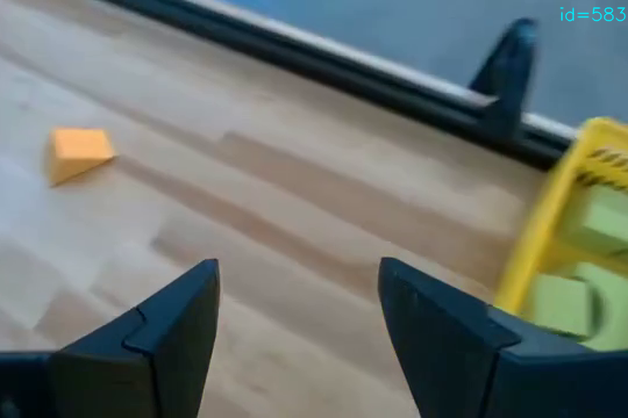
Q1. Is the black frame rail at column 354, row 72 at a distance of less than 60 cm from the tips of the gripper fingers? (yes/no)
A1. Yes

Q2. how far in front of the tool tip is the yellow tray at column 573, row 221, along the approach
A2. 12.9 cm or so.

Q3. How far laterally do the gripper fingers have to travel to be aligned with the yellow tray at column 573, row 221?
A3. Estimate: 18.8 cm to the right.

